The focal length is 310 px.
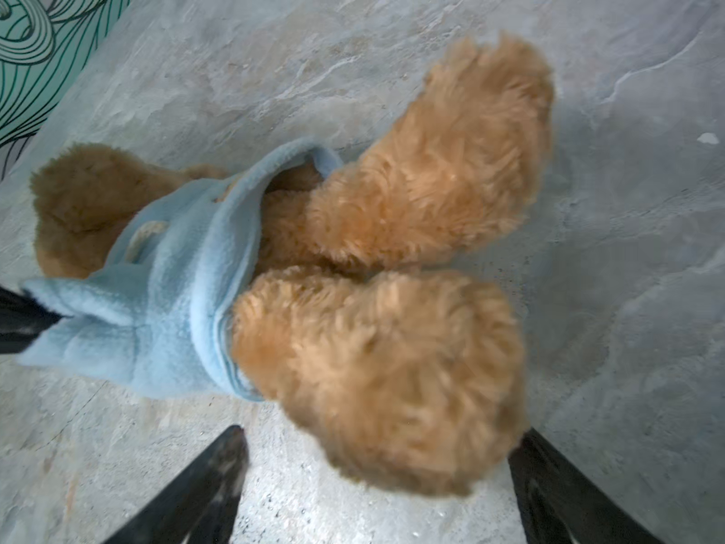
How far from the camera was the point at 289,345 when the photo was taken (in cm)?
9.3

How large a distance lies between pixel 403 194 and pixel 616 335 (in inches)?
5.22

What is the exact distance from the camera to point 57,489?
0.25 metres

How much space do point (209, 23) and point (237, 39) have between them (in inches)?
3.25

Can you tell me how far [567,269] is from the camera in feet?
0.54

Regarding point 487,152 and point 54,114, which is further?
point 54,114

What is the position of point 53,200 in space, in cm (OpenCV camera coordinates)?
(-16.7, -3.7, 17.3)

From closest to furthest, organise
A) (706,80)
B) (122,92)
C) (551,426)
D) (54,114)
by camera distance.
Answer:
(551,426), (706,80), (122,92), (54,114)

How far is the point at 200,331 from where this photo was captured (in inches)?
4.62

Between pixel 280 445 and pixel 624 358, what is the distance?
19.5 cm

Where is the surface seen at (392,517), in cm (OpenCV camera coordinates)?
(1.6, 11.9, 16.0)

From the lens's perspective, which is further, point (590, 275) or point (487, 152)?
point (590, 275)

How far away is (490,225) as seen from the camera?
0.336 ft

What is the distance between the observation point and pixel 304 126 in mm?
283

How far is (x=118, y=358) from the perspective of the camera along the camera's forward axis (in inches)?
4.59

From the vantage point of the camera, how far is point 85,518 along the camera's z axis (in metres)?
0.23

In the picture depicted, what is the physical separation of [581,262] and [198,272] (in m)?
0.19

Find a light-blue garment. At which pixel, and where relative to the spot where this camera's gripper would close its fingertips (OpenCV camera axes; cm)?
(173, 302), offset (-7.5, -3.8, 2.5)
